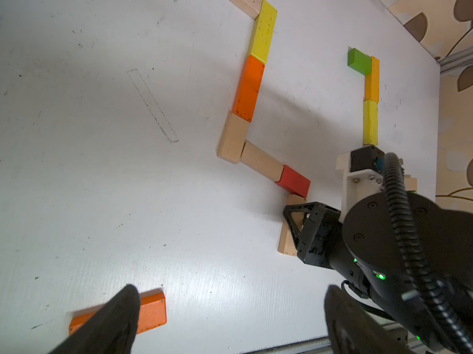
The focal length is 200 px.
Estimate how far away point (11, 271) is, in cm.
18.3
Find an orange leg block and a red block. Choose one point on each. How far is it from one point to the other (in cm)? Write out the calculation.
Orange leg block: pixel (248, 87), depth: about 28.9 cm
Red block: pixel (293, 182), depth: about 31.9 cm
Gap in the image plane: about 14.6 cm
Depth gap = 31.9 - 28.9 = 3.0 cm
Distance = sqrt(gap in the image plane^2 + depth gap^2) = sqrt(14.6^2 + 3.0^2) = 14.9 cm
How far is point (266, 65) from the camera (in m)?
0.321
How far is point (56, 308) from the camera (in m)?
0.196
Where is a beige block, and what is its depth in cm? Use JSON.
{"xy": [254, 158], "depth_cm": 29.0}
